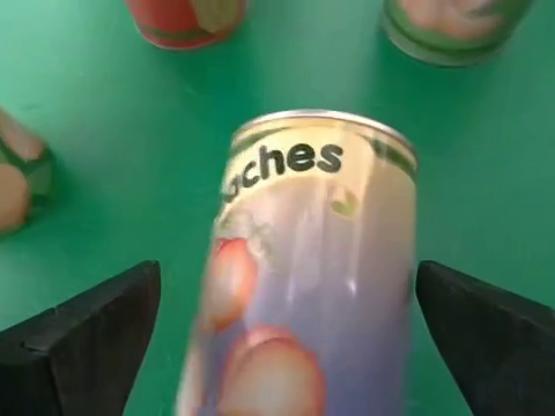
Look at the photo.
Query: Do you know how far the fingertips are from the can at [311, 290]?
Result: approximately 0.016 metres
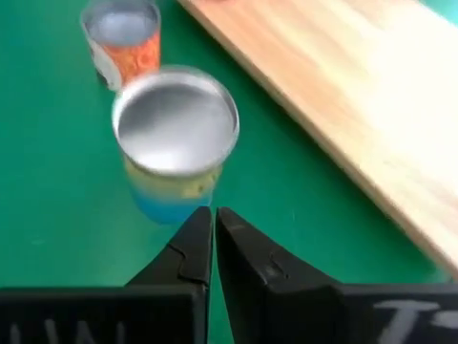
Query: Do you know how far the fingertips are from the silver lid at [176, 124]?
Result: approximately 0.074 metres
